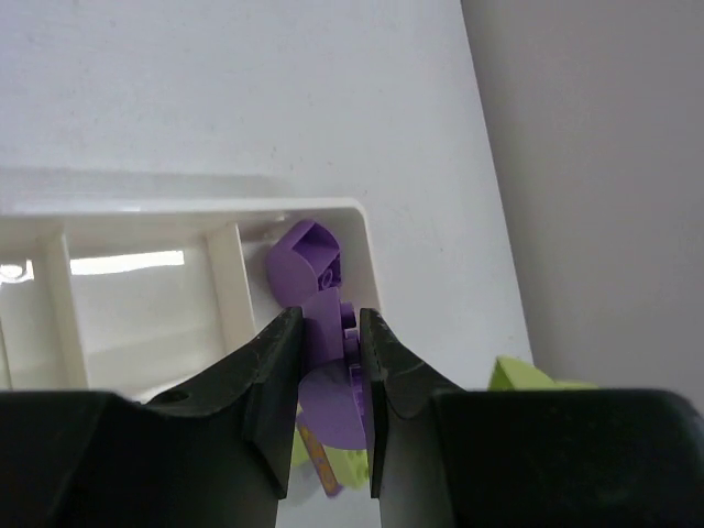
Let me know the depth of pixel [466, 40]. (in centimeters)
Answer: It's roughly 59.1 cm from the lens.
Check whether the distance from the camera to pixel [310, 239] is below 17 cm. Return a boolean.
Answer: false
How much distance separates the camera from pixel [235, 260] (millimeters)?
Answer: About 247 mm.
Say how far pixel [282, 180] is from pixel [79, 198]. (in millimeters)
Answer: roughly 137 mm
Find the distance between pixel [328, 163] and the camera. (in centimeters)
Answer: Its depth is about 36.1 cm.
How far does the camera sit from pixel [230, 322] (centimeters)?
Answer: I'd say 26.1 cm.
